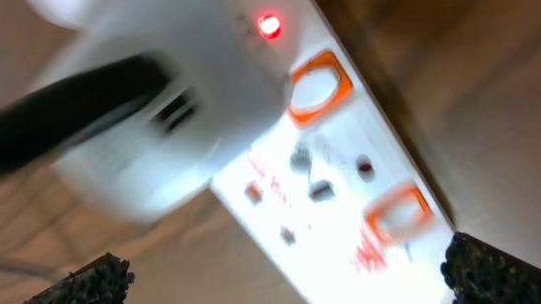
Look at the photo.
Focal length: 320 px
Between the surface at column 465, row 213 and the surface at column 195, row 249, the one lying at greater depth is the surface at column 195, row 249.
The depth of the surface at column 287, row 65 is 3.8in.
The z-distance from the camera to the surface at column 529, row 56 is 4.1in.
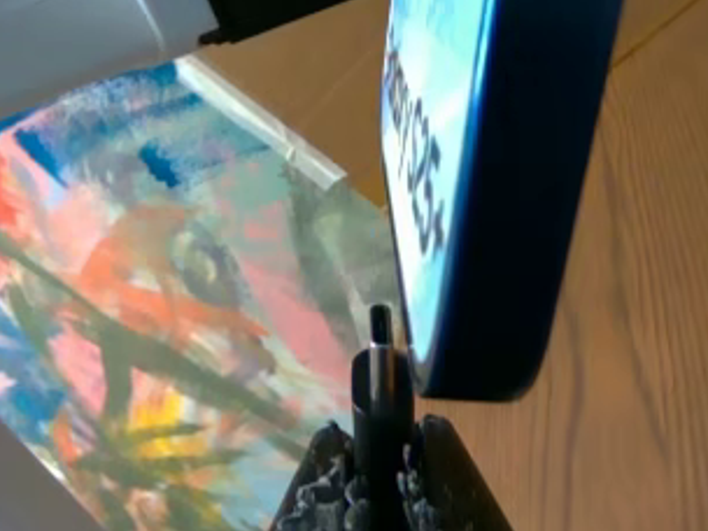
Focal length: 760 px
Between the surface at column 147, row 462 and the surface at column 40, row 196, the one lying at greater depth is the surface at column 147, row 462.
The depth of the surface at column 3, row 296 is 44.6in.
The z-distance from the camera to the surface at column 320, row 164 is 34.3in.
